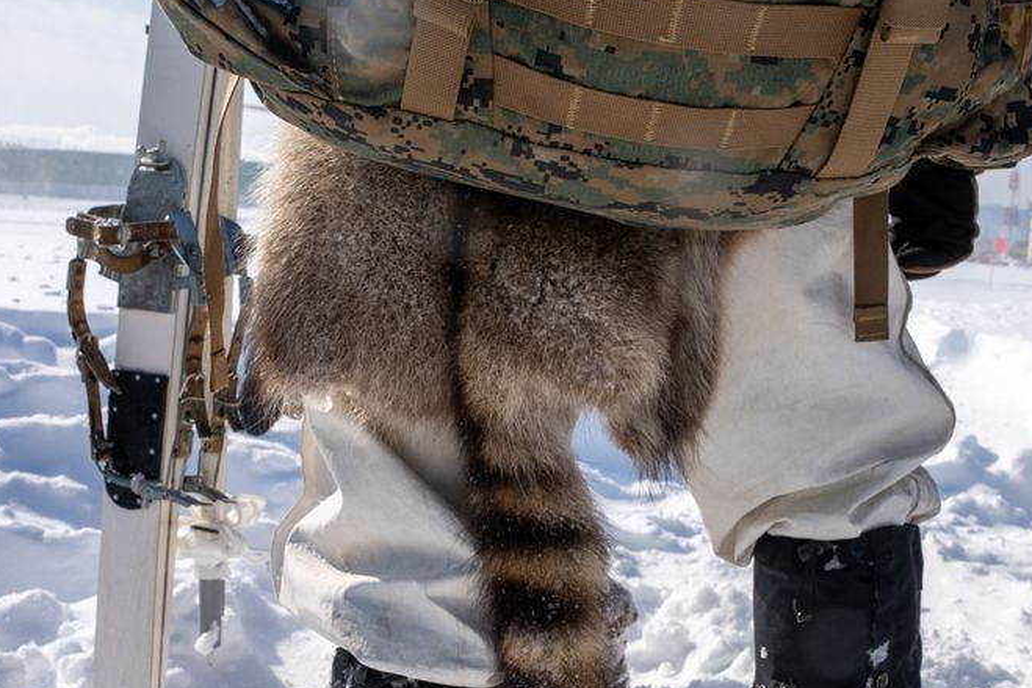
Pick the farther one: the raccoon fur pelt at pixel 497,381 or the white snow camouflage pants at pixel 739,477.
white snow camouflage pants
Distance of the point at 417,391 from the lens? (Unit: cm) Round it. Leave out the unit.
97
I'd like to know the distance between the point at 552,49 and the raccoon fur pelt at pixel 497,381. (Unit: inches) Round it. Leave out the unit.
10
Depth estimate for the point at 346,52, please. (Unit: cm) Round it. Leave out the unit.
84
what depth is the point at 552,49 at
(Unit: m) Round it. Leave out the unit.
0.85
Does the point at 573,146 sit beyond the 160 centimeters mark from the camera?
No.
